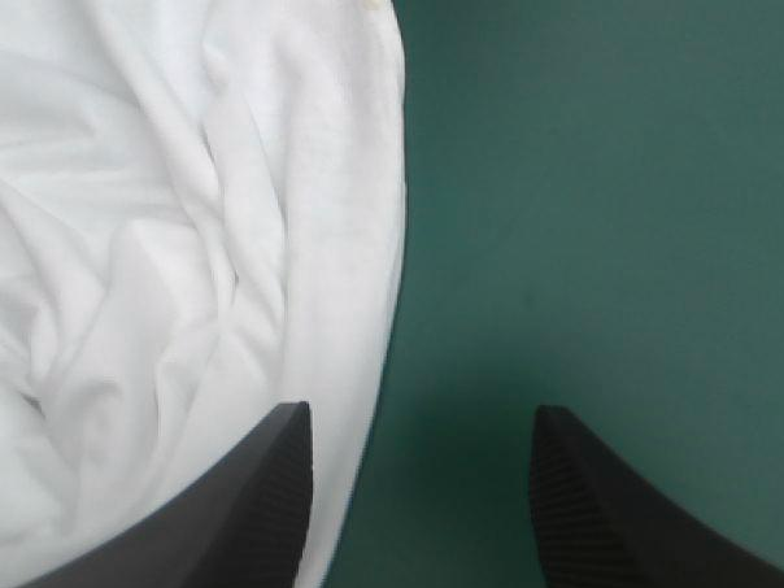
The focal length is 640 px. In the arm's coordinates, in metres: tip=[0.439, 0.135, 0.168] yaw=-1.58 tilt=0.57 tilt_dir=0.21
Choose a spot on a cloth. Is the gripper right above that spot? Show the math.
Cloth: at (203, 155)
Where the gripper would land: (451, 432)
Gap right in the image ≈ -0.085 m
Gap up in the image ≈ 0.090 m
Image right, in the arm's axes = (cos(yaw), sin(yaw)) = (cos(-1.58), sin(-1.58)) = (-0.009, -1.000)
Image up, in the arm's axes = (-sin(yaw), cos(yaw)) = (1.000, -0.009)
Move = gap right × image right + gap up × image up = -0.085 × (-0.009, -1.000) + 0.090 × (1.000, -0.009) = (0.091, 0.084) m
New position = tip + move = (0.439, 0.135) + (0.091, 0.084) = (0.530, 0.219) m
Distance to move = √(0.091² + 0.084²) = 0.124 m
Lined up (within 0.02 m)? 0.124 ≥ 0.02, so no
